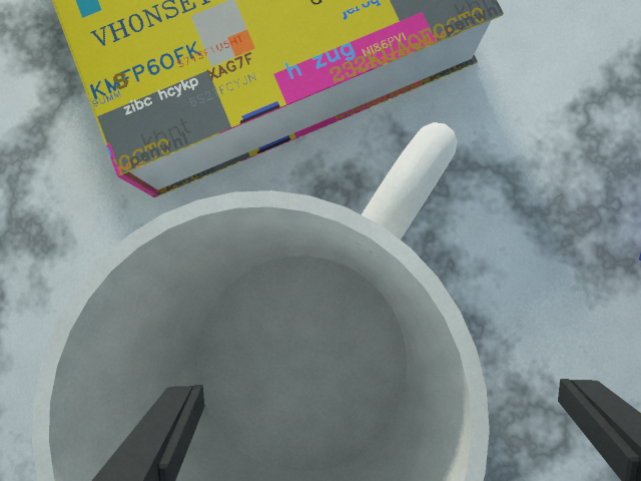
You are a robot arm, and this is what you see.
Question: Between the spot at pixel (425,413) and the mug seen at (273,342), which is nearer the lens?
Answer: spot at pixel (425,413)

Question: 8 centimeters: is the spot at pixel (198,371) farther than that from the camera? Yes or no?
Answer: yes

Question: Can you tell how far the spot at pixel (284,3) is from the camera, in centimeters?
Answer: 16.9

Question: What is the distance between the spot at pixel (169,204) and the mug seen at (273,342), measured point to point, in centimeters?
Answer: 6.5

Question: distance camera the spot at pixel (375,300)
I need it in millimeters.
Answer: 185

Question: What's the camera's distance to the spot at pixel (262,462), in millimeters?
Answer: 180

